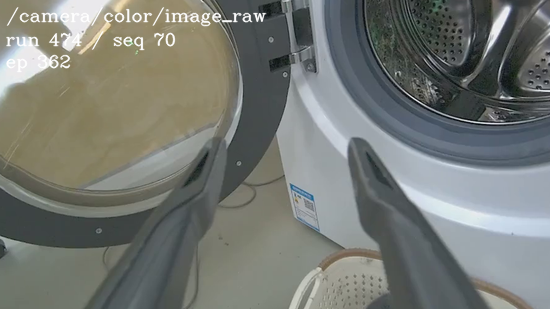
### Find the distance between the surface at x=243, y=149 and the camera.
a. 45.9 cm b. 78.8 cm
a

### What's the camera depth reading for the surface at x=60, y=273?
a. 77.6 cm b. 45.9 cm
a

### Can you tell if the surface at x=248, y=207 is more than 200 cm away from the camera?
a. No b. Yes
a

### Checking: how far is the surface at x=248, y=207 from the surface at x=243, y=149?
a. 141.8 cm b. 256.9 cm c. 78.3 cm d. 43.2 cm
d

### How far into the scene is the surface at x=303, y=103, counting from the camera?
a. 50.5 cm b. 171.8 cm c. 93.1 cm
a

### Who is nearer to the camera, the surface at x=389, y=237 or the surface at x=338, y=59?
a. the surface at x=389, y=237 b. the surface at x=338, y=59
a

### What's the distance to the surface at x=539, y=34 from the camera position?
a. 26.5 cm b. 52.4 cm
b

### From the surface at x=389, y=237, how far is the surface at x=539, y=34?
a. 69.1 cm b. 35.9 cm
a

